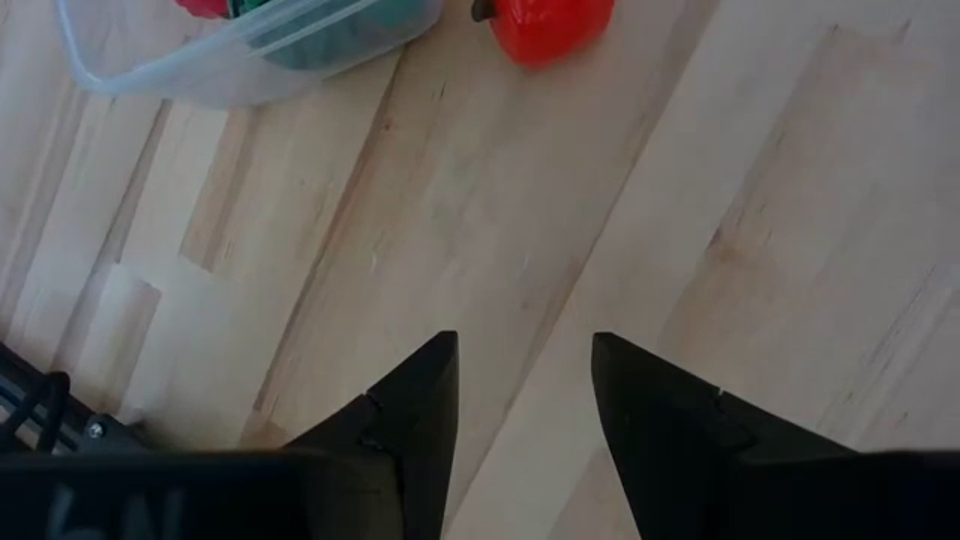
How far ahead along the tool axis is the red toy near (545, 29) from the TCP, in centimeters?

14 cm

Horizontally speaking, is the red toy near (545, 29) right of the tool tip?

Yes

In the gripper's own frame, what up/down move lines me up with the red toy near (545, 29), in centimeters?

Up by 8 cm

